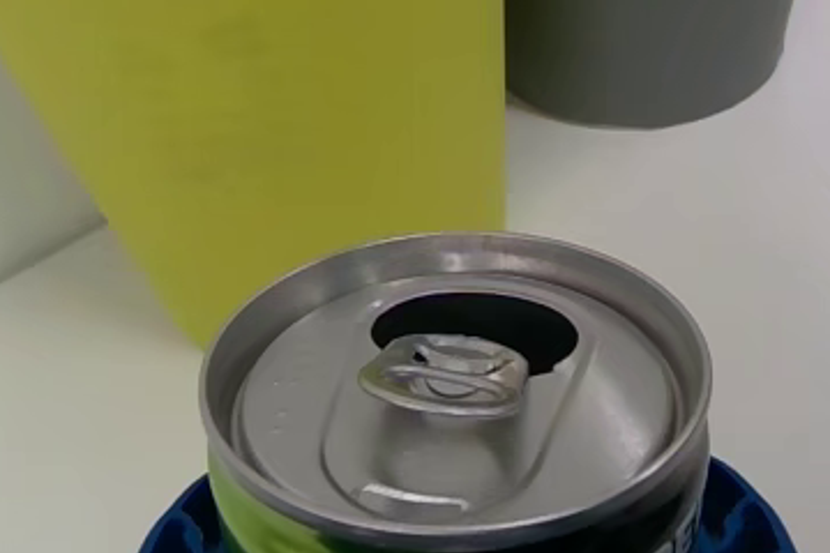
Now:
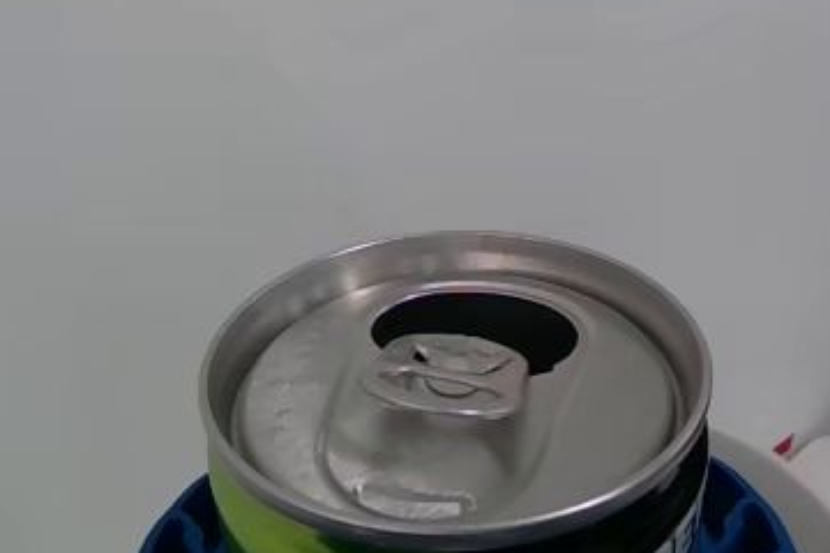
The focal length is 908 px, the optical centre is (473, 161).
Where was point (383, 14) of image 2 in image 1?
out of view
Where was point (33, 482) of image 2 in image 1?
out of view
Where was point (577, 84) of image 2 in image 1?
out of view
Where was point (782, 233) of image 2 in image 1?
out of view
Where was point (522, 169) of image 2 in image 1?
out of view
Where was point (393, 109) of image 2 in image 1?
out of view
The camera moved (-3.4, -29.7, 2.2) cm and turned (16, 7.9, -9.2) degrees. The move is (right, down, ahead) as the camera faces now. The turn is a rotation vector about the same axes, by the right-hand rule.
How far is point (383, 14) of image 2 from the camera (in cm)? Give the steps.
In image 1: out of view, so can't triangulate
Depth ≈ 33.1 cm
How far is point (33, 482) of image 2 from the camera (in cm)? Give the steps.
In image 1: out of view, so can't triangulate
Depth ≈ 29.7 cm
